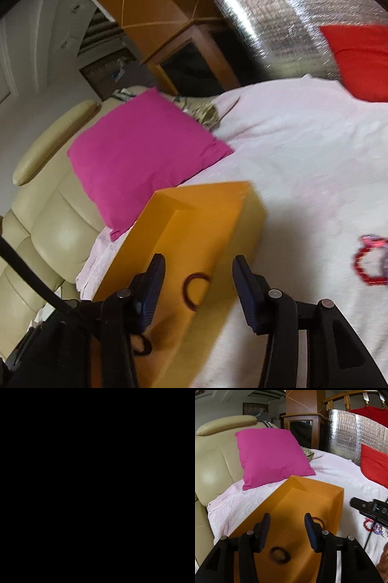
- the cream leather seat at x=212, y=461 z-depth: 33.4 centimetres
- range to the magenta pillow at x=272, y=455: 40.0 centimetres
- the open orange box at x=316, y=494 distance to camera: 33.5 centimetres
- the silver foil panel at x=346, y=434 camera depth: 74.4 centimetres
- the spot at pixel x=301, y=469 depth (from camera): 46.6 centimetres
